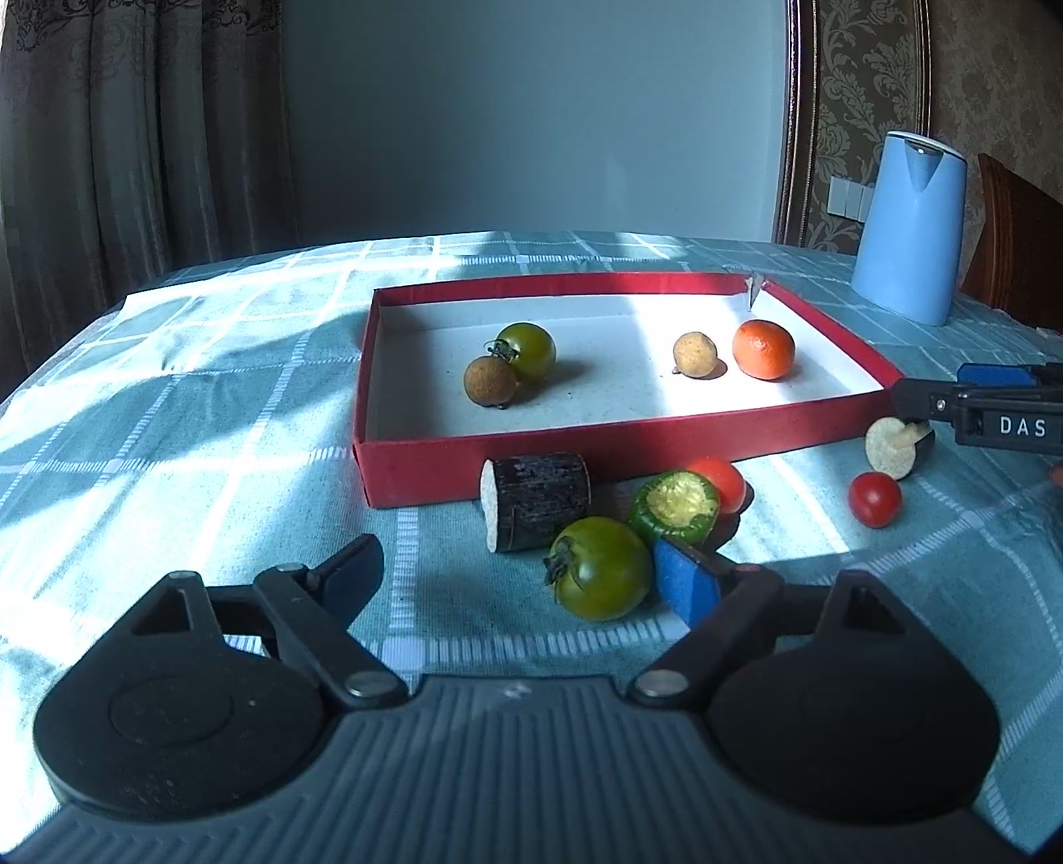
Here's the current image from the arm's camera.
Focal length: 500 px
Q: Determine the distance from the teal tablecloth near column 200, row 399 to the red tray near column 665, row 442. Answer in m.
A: 0.272 m
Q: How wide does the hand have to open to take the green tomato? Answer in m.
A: 0.034 m
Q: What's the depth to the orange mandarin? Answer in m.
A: 0.282 m
